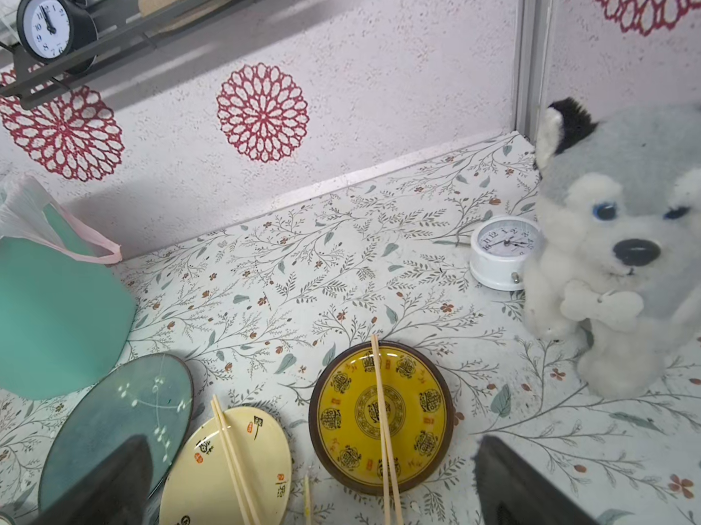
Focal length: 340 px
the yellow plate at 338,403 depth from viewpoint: 15.2 inches
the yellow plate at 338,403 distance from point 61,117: 27.0 inches
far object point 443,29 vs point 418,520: point 443,29
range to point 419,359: 15.3 inches
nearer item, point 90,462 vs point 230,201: point 90,462
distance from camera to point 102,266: 20.9 inches
